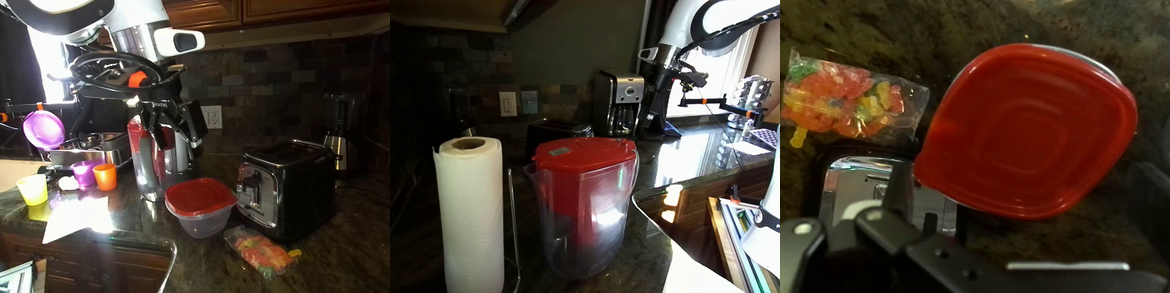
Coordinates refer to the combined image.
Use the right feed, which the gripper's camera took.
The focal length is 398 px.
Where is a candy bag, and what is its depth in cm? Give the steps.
Pixel: (839, 100)
Opposite edges: (782, 94), (914, 130)
Apparent size = sqrt((914 - 782)^2 + (130 - 94)^2) = 137 px
Real size ≈ 13.3 cm
Depth = focal length * real size / apparent size = 398 * 13.3 / 137 = 38.6 cm
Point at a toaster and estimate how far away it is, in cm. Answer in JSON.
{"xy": [858, 176], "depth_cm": 38.3}
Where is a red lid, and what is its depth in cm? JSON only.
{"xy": [1032, 130], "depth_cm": 32.3}
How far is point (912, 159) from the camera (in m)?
0.410
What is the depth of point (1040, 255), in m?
0.561
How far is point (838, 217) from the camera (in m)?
0.385
